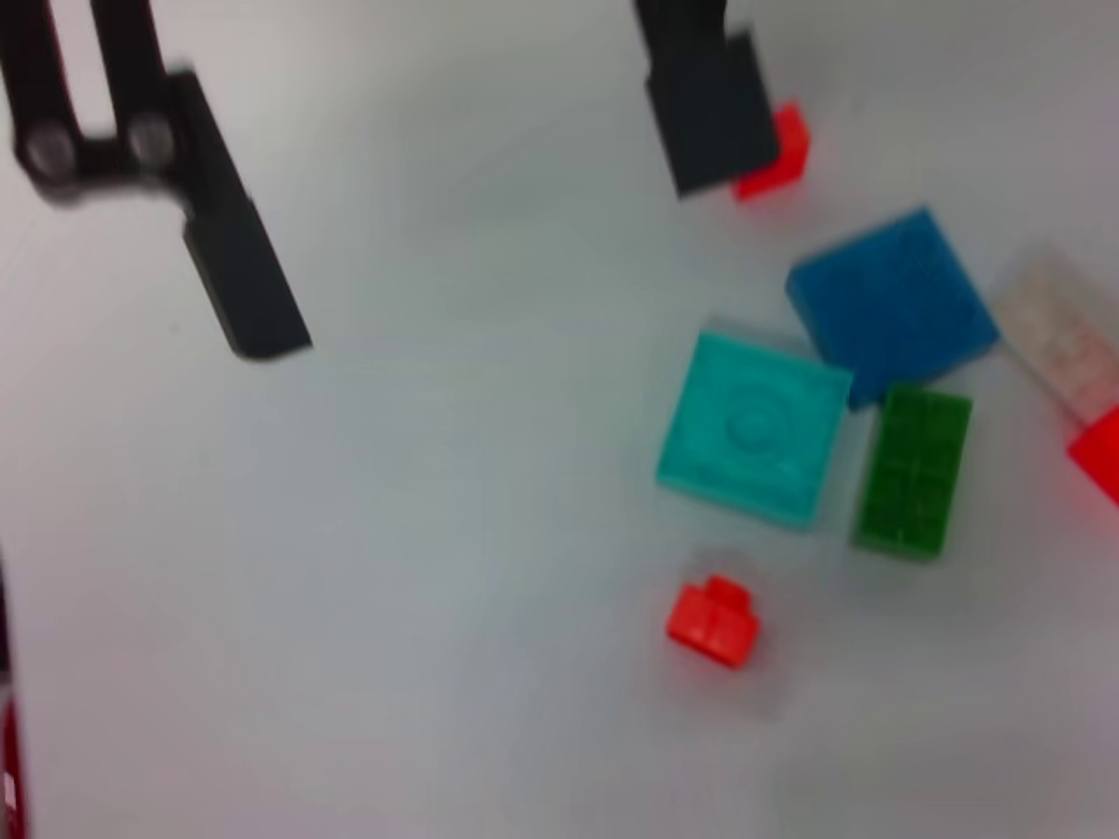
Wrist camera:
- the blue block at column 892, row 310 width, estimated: 3 centimeters
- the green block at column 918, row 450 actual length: 3 centimeters
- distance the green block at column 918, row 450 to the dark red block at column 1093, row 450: 3 centimeters
